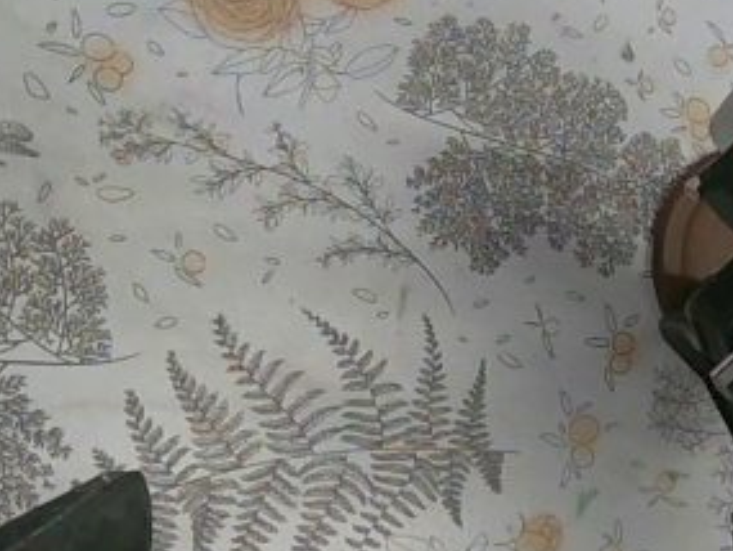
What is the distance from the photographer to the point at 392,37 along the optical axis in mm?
358

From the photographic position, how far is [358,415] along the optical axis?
0.350 meters

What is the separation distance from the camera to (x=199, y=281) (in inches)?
13.24

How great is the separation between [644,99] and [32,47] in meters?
0.216

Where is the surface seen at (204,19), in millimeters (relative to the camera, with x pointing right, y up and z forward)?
(-51, 82, 340)

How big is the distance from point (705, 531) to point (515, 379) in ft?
0.348

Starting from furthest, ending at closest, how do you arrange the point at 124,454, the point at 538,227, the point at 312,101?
the point at 538,227
the point at 312,101
the point at 124,454

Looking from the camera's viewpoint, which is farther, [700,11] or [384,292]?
[700,11]

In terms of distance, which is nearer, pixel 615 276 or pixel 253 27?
pixel 253 27

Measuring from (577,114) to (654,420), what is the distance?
0.396 ft

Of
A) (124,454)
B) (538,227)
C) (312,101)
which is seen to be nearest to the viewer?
(124,454)

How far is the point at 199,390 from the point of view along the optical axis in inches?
13.18

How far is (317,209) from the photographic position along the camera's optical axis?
0.348 m

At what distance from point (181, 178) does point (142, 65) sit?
1.45 inches

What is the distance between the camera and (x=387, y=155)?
0.356 meters

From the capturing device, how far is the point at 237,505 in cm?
33.7

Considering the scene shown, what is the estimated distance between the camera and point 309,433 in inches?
13.58

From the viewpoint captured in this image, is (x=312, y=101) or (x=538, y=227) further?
(x=538, y=227)

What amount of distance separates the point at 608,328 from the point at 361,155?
0.114m

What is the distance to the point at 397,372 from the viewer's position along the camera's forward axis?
1.162ft

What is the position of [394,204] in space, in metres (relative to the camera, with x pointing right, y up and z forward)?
(0.010, 0.024, 0.356)

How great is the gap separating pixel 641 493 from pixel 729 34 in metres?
0.184

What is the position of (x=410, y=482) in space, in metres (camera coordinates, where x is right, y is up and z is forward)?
(0.016, -0.074, 0.354)
